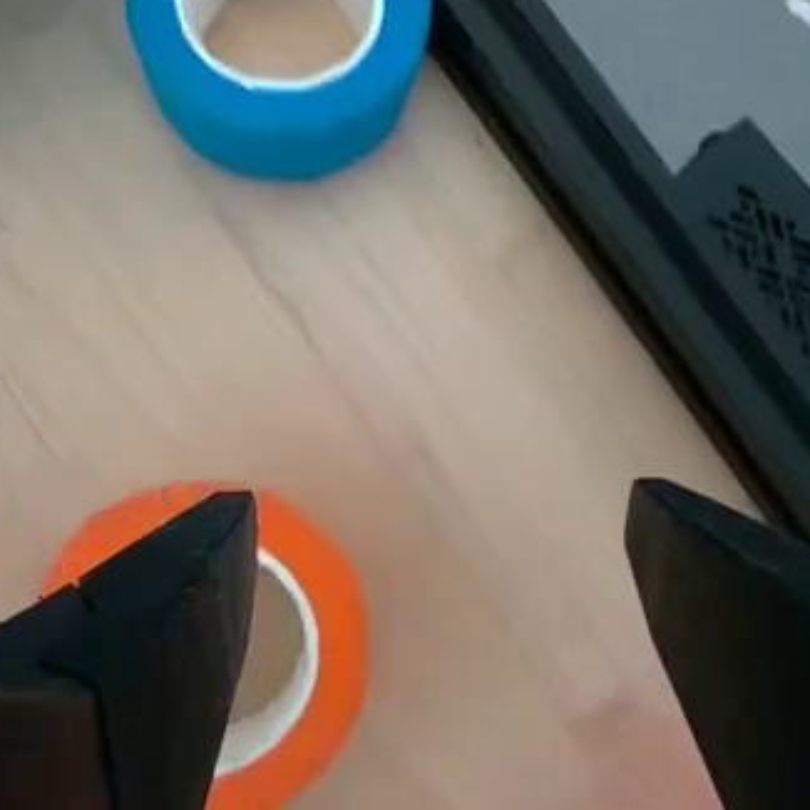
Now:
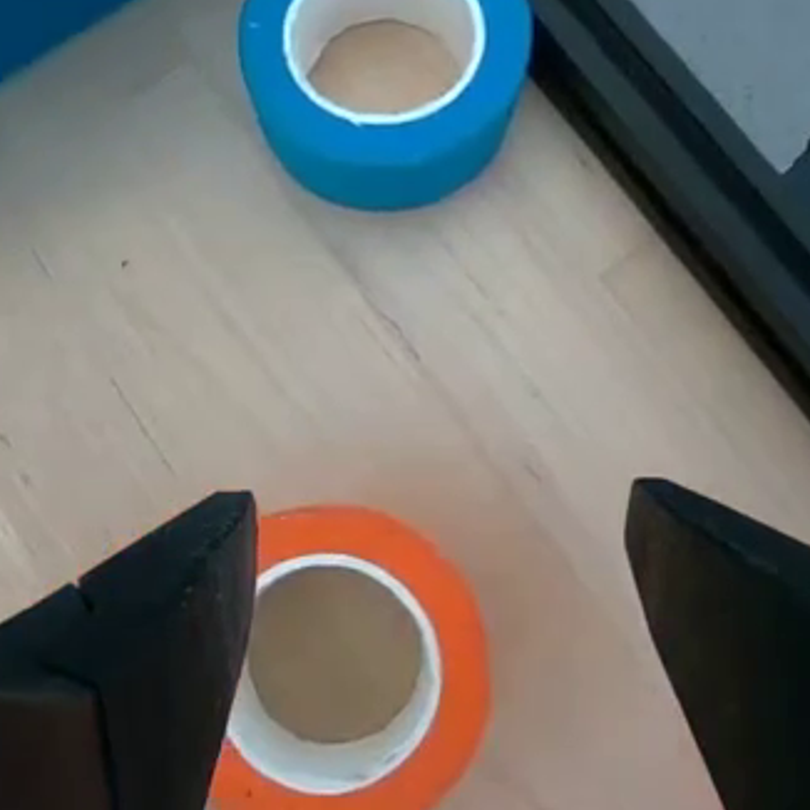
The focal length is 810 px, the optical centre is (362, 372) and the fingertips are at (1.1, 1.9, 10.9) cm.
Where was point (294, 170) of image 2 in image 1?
[185, 132]
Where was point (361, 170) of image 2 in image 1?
[255, 136]
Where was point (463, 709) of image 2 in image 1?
[340, 687]
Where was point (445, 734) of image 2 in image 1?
[322, 712]
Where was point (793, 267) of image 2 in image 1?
[678, 259]
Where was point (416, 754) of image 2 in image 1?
[293, 732]
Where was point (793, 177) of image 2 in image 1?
[686, 179]
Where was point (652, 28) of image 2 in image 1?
[555, 18]
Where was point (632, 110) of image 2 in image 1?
[531, 97]
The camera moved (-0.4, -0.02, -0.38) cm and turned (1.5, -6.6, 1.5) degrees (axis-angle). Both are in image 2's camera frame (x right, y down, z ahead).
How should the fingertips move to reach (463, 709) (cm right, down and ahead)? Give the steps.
In image 1: (340, 687)
Lens distortion: small
Corrected for the turn = (340, 687) rotated by (-1.5, 6.6, -1.5) degrees = (442, 712)
Disparity in x = 442 - 463 = -21 px
Pixels from centre = 442 - 362 = 80 px
Depth = (focal length * move right - pixels from centre * move ahead) / disparity = (810 * (-0.4) - 80 * (-0.38)) / (-21) = (-324 - (-30.4)) / (-21) = -293.6 / (-21) = 14.0 cm
Right of the camera = (x - centre x) * depth / focal length = (463 - 362) * 14.0 / 810 = 1.7 cm
Down from the camera = (y - centre y) * depth / focal length = (709 - 372) * 14.0 / 810 = 5.8 cm
Offset = (right, down, depth) - fingertips = (1.7, 5.8, 14.0) - (1.1, 1.9, 10.9) = (0.6, 3.9, 3.1) cm
Between the fingers? no
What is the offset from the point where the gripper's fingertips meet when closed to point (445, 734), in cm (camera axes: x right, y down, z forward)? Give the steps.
In image 1: (322, 712)
Lens distortion: small
Corrected for the turn = (322, 712) rotated by (-1.5, 6.6, -1.5) degrees = (425, 738)
Disparity in x = 425 - 445 = -20 px
Pixels from centre = 425 - 362 = 63 px
Depth = (focal length * move right - pixels from centre * move ahead) / disparity = (810 * (-0.4) - 63 * (-0.38)) / (-20) = (-324 - (-23.94)) / (-20) = -300.06 / (-20) = 15.0 cm
Right of the camera = (x - centre x) * depth / focal length = (445 - 362) * 15.0 / 810 = 1.5 cm
Down from the camera = (y - centre y) * depth / focal length = (734 - 372) * 15.0 / 810 = 6.7 cm
Offset = (right, down, depth) - fingertips = (1.5, 6.7, 15.0) - (1.1, 1.9, 10.9) = (0.4, 4.8, 4.1) cm
Between the fingers? no
